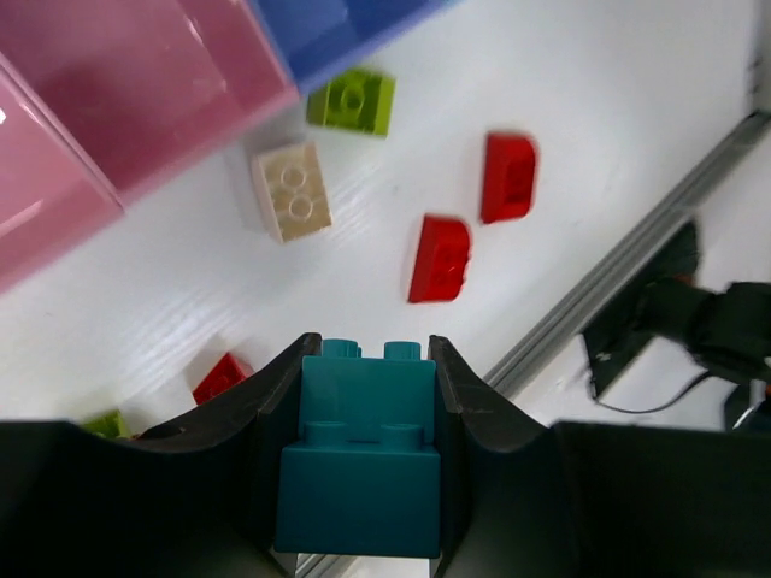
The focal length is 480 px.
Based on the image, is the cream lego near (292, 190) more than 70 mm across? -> No
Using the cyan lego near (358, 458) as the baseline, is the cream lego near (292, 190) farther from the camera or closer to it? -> Farther
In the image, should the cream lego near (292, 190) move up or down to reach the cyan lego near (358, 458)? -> Down
